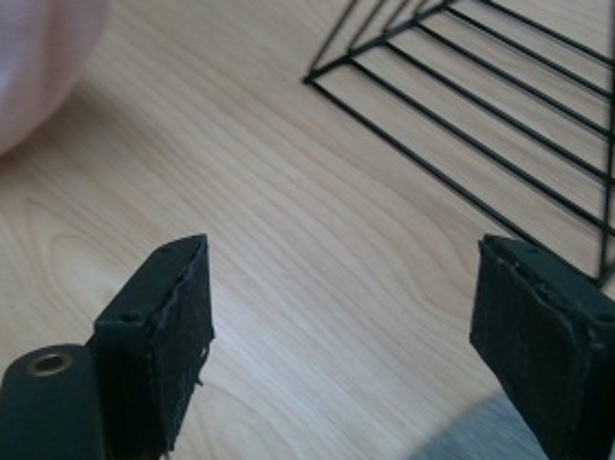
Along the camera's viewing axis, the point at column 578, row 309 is 72 millimetres out.
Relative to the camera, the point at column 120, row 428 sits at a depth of 71 millimetres.
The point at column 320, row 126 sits 268 millimetres from the camera.
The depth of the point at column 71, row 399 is 60 millimetres.
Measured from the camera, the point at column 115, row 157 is 251 millimetres away.
